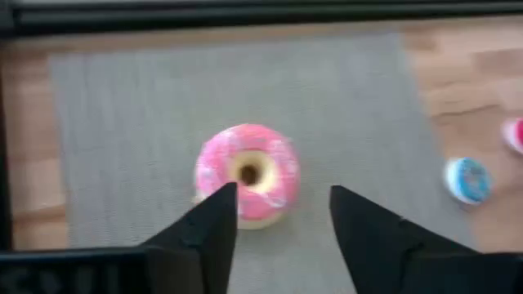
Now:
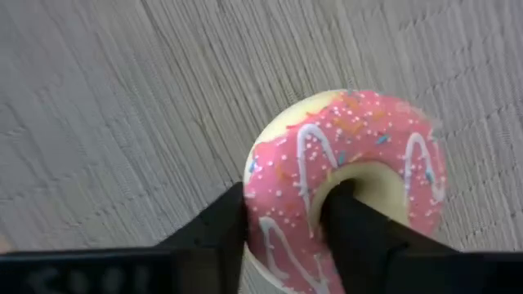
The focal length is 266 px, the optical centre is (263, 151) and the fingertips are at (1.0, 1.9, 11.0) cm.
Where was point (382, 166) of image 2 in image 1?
[262, 152]
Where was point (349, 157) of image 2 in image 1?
[246, 147]
